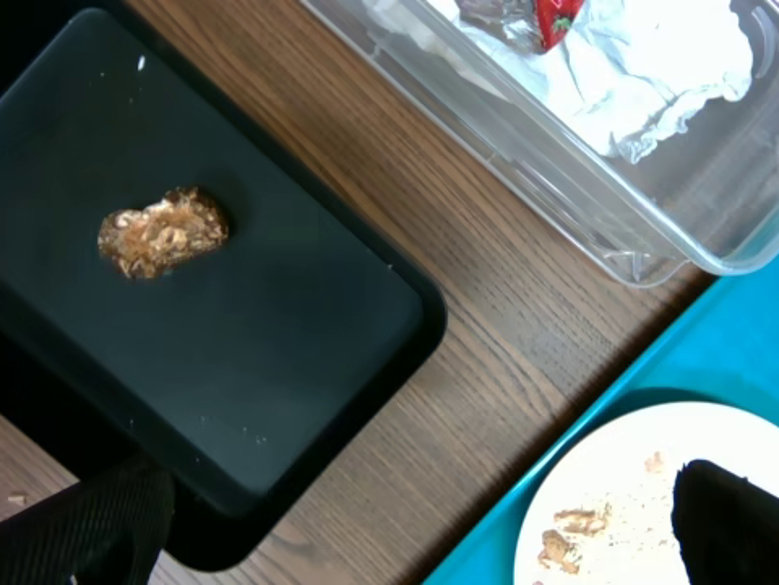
- How long is the small brown food scrap seen at x=154, y=238 please? Use centimetres. Roughly is fine.
- 6 cm.
- For a 7 cm opening, is the small brown food scrap seen at x=154, y=238 narrow enough? Reply YES or NO.
- YES.
- Depth of the black tray from the viewer? Use centimetres. Roughly is fine.
- 29 cm.
